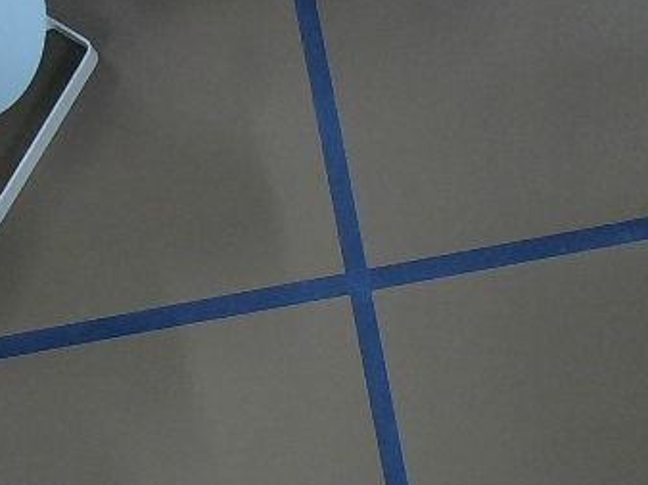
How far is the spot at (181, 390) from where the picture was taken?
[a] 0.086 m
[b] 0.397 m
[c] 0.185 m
b

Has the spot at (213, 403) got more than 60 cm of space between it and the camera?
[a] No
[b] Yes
a

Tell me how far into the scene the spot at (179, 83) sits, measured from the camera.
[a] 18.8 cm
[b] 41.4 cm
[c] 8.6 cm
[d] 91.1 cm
b

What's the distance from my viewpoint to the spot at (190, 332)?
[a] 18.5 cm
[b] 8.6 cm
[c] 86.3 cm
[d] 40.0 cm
d

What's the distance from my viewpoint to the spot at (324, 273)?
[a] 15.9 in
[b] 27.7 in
a

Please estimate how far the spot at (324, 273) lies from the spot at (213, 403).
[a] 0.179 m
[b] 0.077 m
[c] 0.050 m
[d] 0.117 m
b

